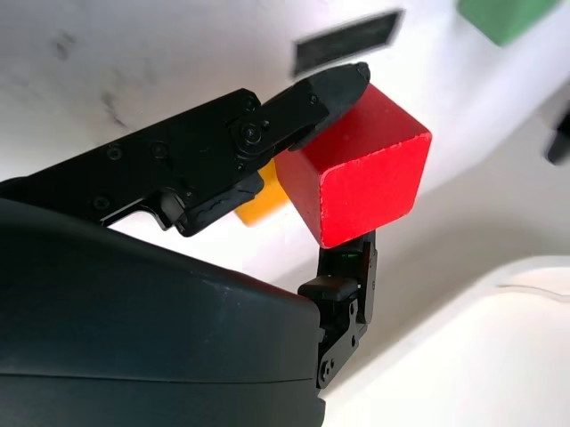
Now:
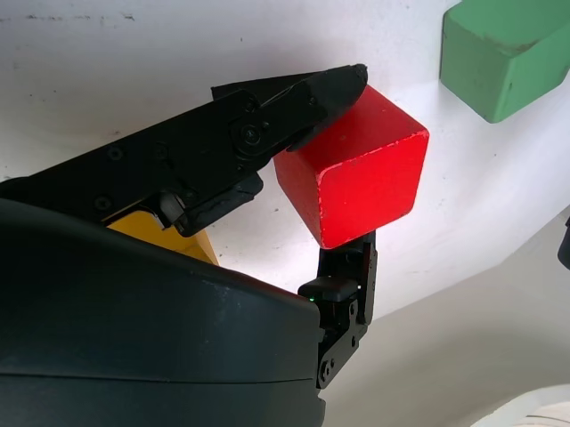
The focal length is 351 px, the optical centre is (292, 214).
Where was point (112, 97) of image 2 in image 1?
[222, 54]
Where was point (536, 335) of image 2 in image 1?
[508, 223]
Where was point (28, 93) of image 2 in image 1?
[169, 59]
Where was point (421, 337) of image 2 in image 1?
[410, 236]
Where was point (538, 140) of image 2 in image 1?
[526, 47]
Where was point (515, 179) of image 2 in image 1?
[502, 84]
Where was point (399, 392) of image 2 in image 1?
[394, 283]
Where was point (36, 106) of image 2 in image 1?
[172, 68]
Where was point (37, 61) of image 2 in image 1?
[181, 33]
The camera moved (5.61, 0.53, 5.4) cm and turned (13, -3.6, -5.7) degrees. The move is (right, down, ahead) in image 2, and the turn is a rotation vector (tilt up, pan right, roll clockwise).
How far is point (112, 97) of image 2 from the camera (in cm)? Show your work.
Match in image 1: (222, 54)
Lens distortion: small
With the camera's turn undone = (222, 54) rotated by (-13, 3.6, 5.7) degrees = (260, 139)
Disparity in x = 260 - 112 = 148 px
Pixels from centre = 260 - 292 = -32 px
Depth = (focal length · move right - pixels from centre · move ahead) / disparity = (351 · 5.61 - (-32) · 5.4) / 148 = (1969.11 - (-172.8)) / 148 = 2141.91 / 148 = 14.5 cm
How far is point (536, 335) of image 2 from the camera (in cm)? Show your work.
Match in image 1: (508, 223)
Lens distortion: small
With the camera's turn undone = (508, 223) rotated by (-13, 3.6, 5.7) degrees = (543, 332)
Disparity in x = 543 - 536 = 7 px, too small to triangulate
Estimated depth ≈ 94.0 cm
